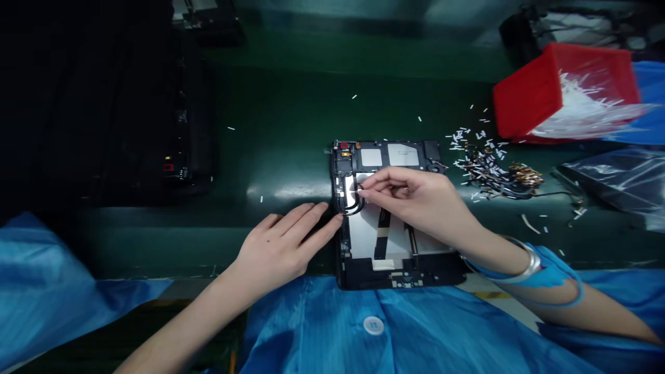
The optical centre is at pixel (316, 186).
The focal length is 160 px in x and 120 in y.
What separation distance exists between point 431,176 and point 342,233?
0.409ft

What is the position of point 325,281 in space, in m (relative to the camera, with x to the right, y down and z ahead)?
(0.013, 0.186, 0.237)

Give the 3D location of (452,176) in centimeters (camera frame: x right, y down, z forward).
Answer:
(20.0, -1.9, 23.8)

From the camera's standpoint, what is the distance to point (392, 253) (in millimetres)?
198

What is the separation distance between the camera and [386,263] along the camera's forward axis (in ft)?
0.633

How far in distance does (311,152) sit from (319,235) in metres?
0.163

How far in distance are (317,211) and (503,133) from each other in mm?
314

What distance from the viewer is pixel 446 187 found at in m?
0.138

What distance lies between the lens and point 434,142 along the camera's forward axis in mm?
222

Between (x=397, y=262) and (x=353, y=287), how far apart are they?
0.210 feet

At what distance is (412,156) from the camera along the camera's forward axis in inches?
8.66

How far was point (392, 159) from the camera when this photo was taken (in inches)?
8.56

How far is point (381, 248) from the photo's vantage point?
0.197 metres

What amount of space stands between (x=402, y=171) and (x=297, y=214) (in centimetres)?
11.8

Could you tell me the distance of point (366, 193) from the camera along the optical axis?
17.9 cm

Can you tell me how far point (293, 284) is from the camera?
0.261 metres

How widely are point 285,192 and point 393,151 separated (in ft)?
0.536

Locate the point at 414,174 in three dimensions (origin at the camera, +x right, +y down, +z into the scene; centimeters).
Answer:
(9.1, -1.3, 14.9)
